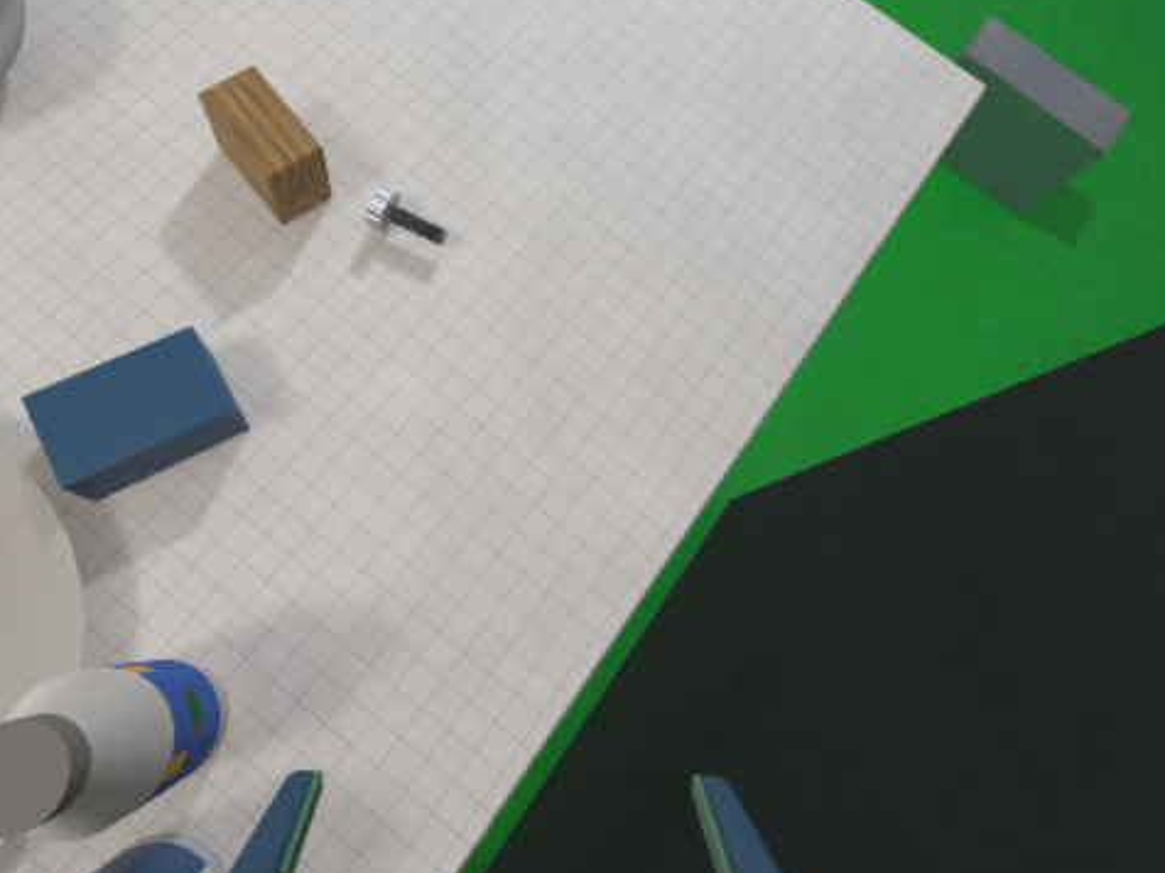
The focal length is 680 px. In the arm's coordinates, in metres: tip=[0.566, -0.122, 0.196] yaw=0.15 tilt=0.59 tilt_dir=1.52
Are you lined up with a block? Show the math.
Block: pixel (133, 415)
Going straight down, the gripper lands at: (454, 691)
Gap right in the picture ≈ -0.150 m
Gap up in the picture ≈ 0.119 m
Picture right, in the arm's axes = (cos(yaw), sin(yaw)) = (cos(0.15), sin(0.15)) = (0.989, 0.149)
Picture up, in the arm's axes = (-sin(yaw), cos(yaw)) = (-0.149, 0.989)
Move = gap right × picture right + gap up × picture up = -0.150 × (0.989, 0.149) + 0.119 × (-0.149, 0.989) = (-0.166, 0.095) m
New position = tip + move = (0.566, -0.122) + (-0.166, 0.095) = (0.400, -0.027) m
Length of the move = √((-0.166)² + 0.095²) = 0.191 m
Lined up (within 0.02 m)? 0.191 ≥ 0.02, so no
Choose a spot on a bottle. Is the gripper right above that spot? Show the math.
Bottle: pixel (89, 749)
Going straight down, the gripper lands at: (454, 691)
Gap right in the picture ≈ -0.113 m
Gap up in the picture ≈ -0.007 m
Picture right, in the arm's axes = (cos(yaw), sin(yaw)) = (cos(0.15), sin(0.15)) = (0.989, 0.149)
Picture up, in the arm's axes = (-sin(yaw), cos(yaw)) = (-0.149, 0.989)
Move = gap right × picture right + gap up × picture up = -0.113 × (0.989, 0.149) + (-0.007) × (-0.149, 0.989) = (-0.111, -0.024) m
New position = tip + move = (0.566, -0.122) + (-0.111, -0.024) = (0.455, -0.146) m
Length of the move = √((-0.111)² + (-0.024)²) = 0.114 m
Lined up (within 0.02 m)? 0.114 ≥ 0.02, so no
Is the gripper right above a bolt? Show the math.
Bolt: pixel (401, 219)
Going straight down, the gripper lands at: (454, 691)
Gap right in the picture ≈ -0.038 m
Gap up in the picture ≈ 0.242 m
Picture right, in the arm's axes = (cos(yaw), sin(yaw)) = (cos(0.15), sin(0.15)) = (0.989, 0.149)
Picture up, in the arm's axes = (-sin(yaw), cos(yaw)) = (-0.149, 0.989)
Move = gap right × picture right + gap up × picture up = -0.038 × (0.989, 0.149) + 0.242 × (-0.149, 0.989) = (-0.074, 0.234) m
New position = tip + move = (0.566, -0.122) + (-0.074, 0.234) = (0.492, 0.112) m
Length of the move = √((-0.074)² + 0.234²) = 0.245 m
Lined up (within 0.02 m)? 0.245 ≥ 0.02, so no
